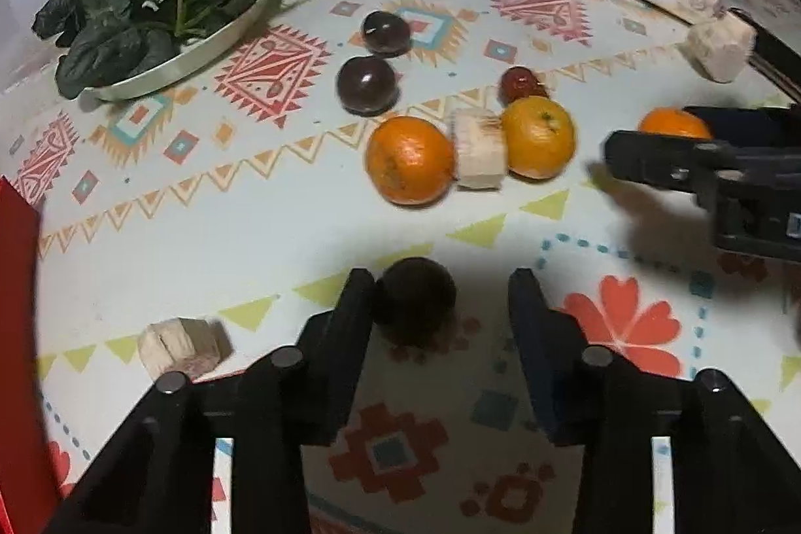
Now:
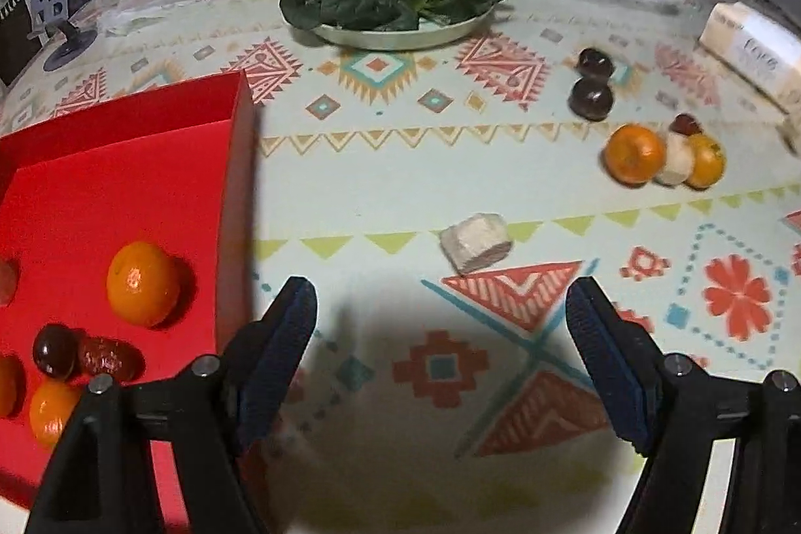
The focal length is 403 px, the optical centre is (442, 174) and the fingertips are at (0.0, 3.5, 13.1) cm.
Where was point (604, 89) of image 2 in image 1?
[378, 67]
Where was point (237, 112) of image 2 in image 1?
out of view
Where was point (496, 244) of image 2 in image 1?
[177, 360]
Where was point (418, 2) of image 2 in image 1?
[177, 24]
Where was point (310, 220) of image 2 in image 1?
[70, 328]
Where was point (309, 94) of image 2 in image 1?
[77, 173]
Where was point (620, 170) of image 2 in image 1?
[386, 192]
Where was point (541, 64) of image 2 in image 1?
[318, 52]
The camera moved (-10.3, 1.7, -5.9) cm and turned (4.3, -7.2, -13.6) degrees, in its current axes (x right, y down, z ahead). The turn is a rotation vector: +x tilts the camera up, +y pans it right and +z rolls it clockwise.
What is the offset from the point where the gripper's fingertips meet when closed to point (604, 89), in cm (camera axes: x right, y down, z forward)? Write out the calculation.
Same point in image 1: (378, 67)
Lens distortion: too large to triangulate
Depth by eye ≈ 24.3 cm
Right of the camera ≈ 10.6 cm
Down from the camera ≈ -5.5 cm
Offset = (right, down, depth) − fingertips = (10.6, -5.5, 24.3) − (0.0, 3.5, 13.1) = (10.6, -9.0, 11.2) cm
Between the fingers? no
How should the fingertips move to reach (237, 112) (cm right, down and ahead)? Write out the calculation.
Same point in image 1: out of view, so can't triangulate
Depth by eye ≈ 18.8 cm
Right of the camera ≈ -10.6 cm
Down from the camera ≈ -3.2 cm
Offset = (right, down, depth) − fingertips = (-10.6, -3.2, 18.8) − (0.0, 3.5, 13.1) = (-10.6, -6.7, 5.7) cm
Between the fingers? no
